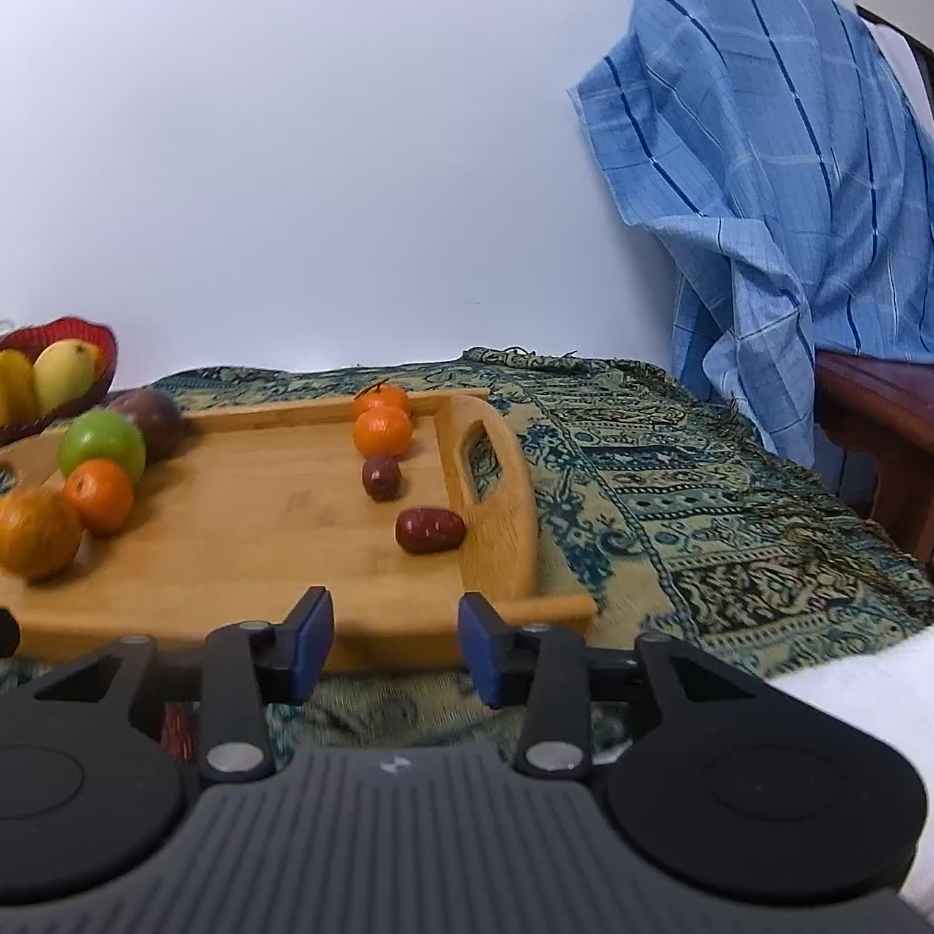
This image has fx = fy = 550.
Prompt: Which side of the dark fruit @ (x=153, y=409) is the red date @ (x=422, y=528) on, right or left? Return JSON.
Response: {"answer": "right"}

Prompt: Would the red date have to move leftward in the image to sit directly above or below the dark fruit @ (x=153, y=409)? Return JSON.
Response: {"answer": "yes"}

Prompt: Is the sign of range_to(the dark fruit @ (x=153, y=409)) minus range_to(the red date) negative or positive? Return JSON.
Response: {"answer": "positive"}

